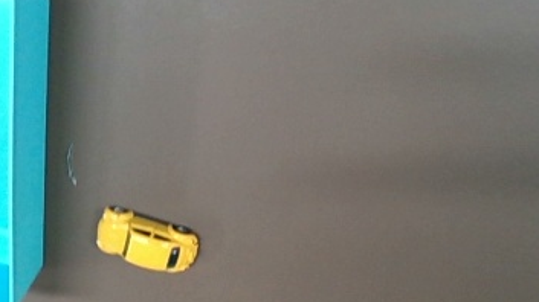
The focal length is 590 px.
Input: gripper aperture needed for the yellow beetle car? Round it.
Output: 0.05 m
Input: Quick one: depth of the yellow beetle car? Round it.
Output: 0.60 m
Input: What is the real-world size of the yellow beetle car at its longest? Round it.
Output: 0.11 m
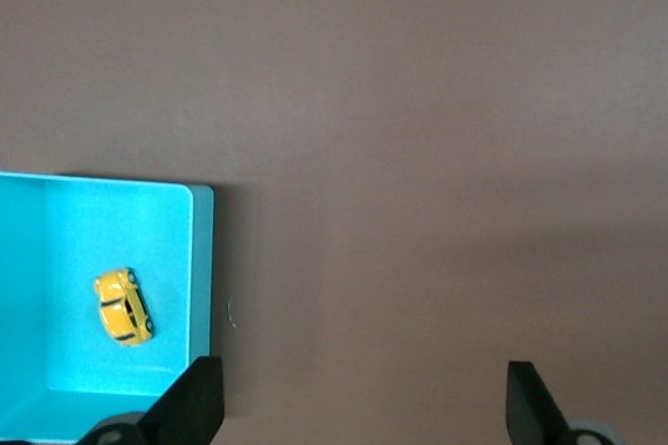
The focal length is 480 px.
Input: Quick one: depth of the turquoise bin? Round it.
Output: 0.64 m
